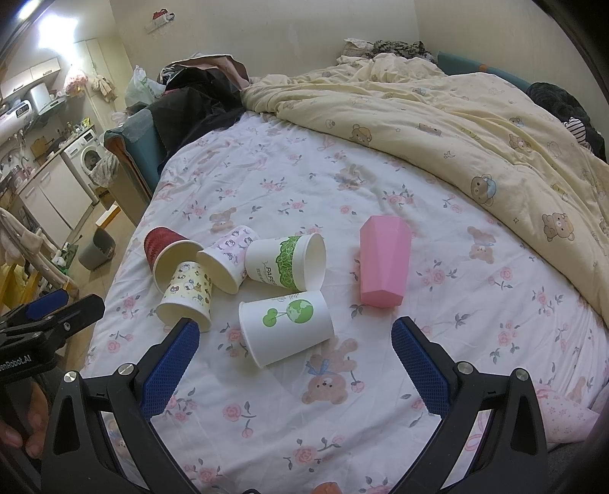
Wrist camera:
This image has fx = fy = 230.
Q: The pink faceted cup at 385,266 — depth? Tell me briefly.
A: 23.0 cm or so.
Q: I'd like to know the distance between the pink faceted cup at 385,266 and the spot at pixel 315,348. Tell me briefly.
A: Roughly 11.2 cm in a straight line.
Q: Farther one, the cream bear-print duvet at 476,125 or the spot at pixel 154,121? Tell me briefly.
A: The spot at pixel 154,121, by depth.
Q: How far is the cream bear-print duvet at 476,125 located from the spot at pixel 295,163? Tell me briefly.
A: I get 45.9 cm.
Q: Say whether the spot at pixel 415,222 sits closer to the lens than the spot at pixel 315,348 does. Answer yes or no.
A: No.
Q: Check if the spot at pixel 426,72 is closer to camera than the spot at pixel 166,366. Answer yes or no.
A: No.
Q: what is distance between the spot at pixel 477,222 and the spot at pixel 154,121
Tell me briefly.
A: roughly 80.8 cm
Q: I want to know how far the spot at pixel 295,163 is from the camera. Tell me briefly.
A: 47.8 cm.
